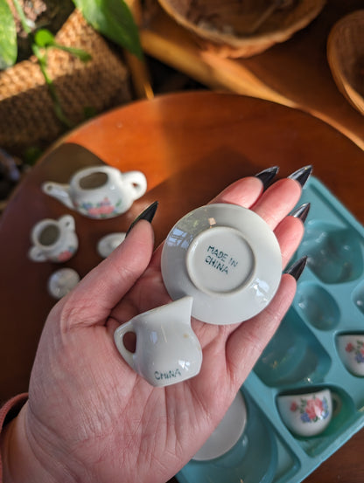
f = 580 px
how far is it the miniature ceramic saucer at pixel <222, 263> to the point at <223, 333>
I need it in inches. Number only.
1.6
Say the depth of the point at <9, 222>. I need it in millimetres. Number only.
329
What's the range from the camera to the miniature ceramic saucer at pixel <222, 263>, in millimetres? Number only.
265
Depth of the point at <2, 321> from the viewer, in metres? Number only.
0.312
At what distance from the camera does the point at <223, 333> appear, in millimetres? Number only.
284
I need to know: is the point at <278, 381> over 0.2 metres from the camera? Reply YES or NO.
YES
